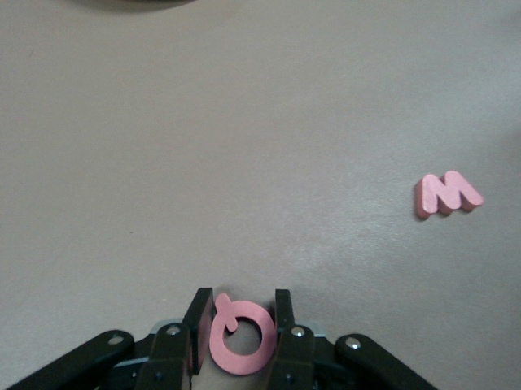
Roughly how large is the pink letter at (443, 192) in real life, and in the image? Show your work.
Actual span ≈ 3.5 cm
Edges: (417, 197), (474, 188)
Span in pixels = √((474 − 417)² + (197 − 188)²) = 58 px
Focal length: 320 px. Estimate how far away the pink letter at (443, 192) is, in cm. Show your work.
Distance from the camera = focal length × actual span ÷ span in pixels = 320 × 3.5 ÷ 58 = 19.3 cm
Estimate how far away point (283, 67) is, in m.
0.226
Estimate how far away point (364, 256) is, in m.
0.172
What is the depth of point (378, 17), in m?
0.248
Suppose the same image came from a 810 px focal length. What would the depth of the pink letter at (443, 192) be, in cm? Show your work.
Distance from the camera = focal length × actual span ÷ span in pixels = 810 × 3.5 ÷ 58 = 48.9 cm
